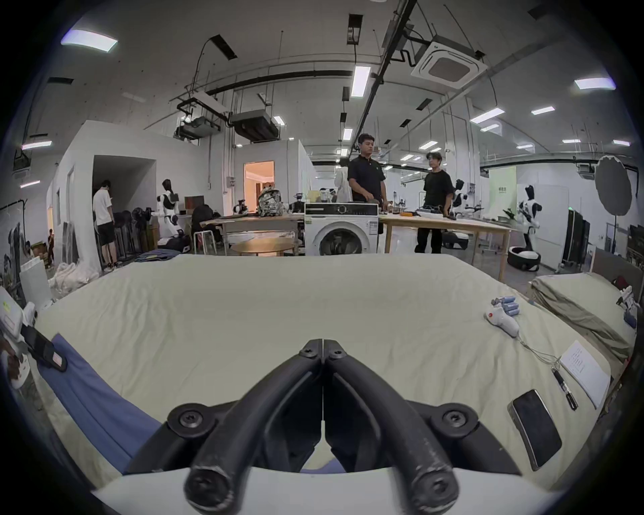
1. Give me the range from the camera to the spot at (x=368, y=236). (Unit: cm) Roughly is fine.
Around 152 cm
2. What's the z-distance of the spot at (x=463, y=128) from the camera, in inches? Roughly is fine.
Around 171 in
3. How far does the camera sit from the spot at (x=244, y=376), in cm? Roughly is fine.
Around 29 cm
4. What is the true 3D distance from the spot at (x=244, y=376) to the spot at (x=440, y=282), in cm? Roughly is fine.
Around 72 cm
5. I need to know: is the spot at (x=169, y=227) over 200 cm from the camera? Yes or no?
Yes
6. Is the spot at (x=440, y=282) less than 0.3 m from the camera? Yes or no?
No
